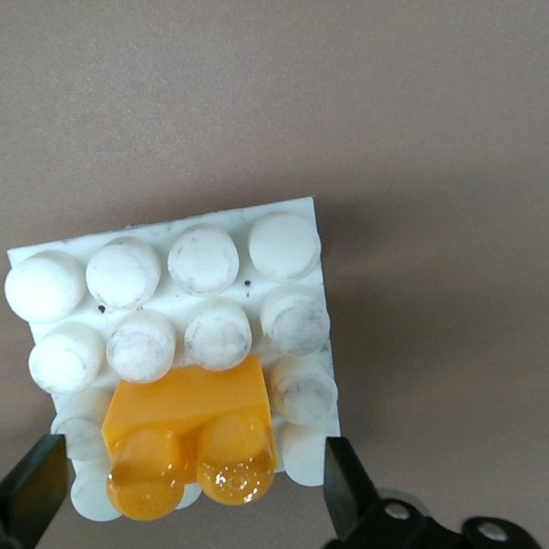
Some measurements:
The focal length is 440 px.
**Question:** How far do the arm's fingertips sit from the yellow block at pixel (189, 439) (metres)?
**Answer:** 0.007 metres

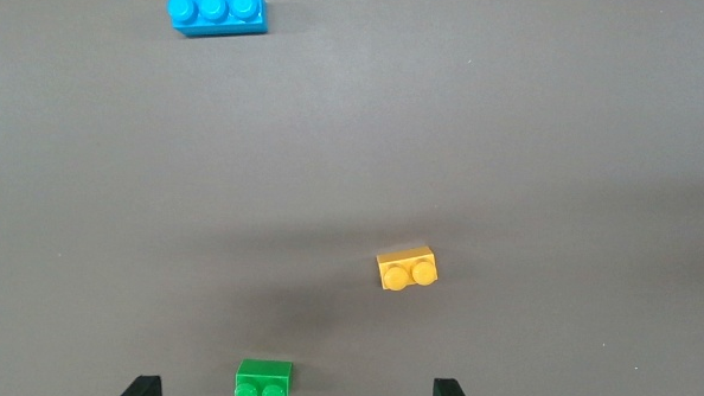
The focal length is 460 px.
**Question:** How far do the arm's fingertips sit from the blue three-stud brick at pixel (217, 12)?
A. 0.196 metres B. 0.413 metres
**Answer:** B

